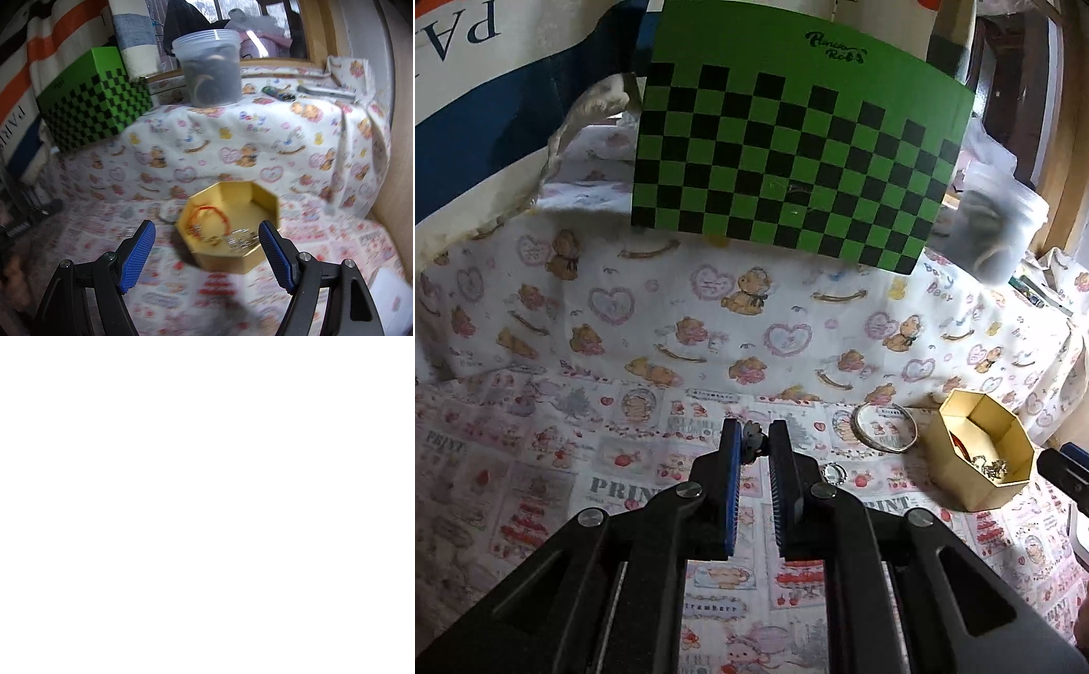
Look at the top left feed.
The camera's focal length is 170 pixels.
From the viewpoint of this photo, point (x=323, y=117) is 17.4 centimeters away.
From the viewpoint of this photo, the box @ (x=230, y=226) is 21.6 centimeters away.
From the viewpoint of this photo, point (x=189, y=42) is 16.5 centimeters away.
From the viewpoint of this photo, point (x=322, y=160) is 20.7 centimeters away.
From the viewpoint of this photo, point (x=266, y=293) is 13.0 centimeters away.
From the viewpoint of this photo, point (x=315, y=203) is 22.4 centimeters away.
